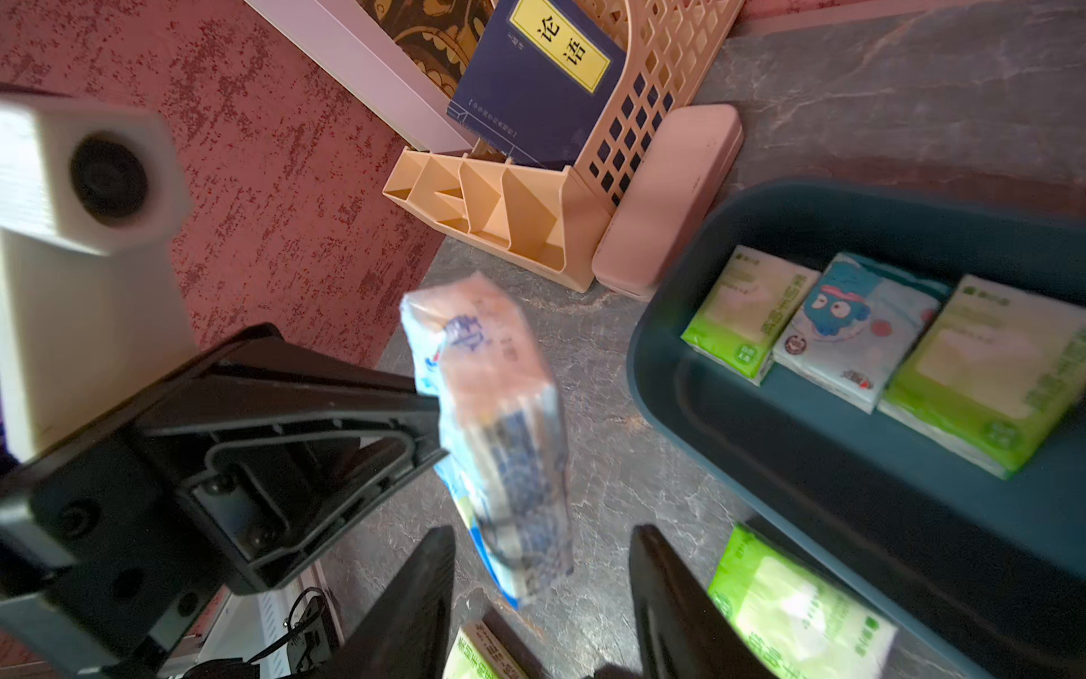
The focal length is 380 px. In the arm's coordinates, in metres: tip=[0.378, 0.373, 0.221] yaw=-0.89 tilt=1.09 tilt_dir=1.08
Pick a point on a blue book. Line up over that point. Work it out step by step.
Blue book: pixel (534, 76)
Going straight down, the gripper lands at: (554, 549)
Error right in the picture: about -0.058 m
Error up in the picture: about 0.351 m
Picture right, in the arm's axes = (cos(yaw), sin(yaw)) = (cos(-0.89), sin(-0.89)) = (0.629, -0.777)
Picture up, in the arm's axes = (-sin(yaw), cos(yaw)) = (0.777, 0.629)
Move = error right * picture right + error up * picture up = -0.058 * (0.629, -0.777) + 0.351 * (0.777, 0.629) = (0.236, 0.266) m
Target = tip + move = (0.378, 0.373) + (0.236, 0.266) = (0.614, 0.639) m
Length of the move = sqrt(0.236^2 + 0.266^2) = 0.356 m
Lined up to begin with (within 0.02 m)? 0.356 >= 0.02, so no
